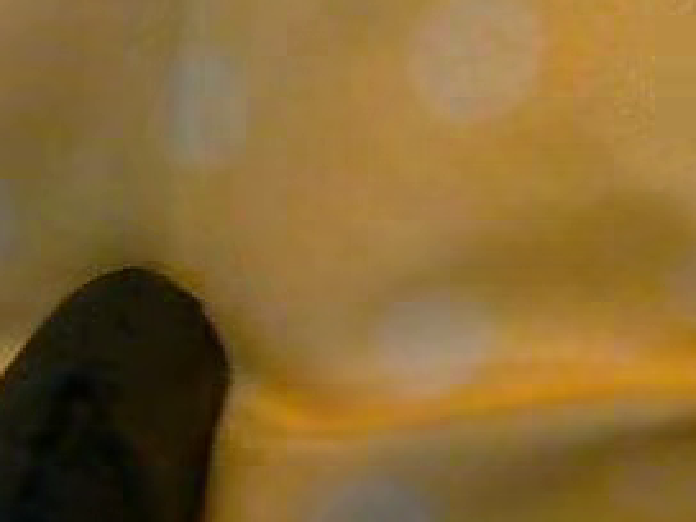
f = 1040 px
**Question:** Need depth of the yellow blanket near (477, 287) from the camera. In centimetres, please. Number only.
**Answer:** 8.4

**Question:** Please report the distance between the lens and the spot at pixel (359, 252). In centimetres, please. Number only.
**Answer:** 8.5

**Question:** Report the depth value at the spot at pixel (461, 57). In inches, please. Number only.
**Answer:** 3.1

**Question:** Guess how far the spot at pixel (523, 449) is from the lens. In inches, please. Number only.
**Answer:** 3.3

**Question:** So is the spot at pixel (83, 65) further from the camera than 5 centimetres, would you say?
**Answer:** yes

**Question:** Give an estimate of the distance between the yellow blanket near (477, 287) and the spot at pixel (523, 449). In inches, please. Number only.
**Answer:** 0.5

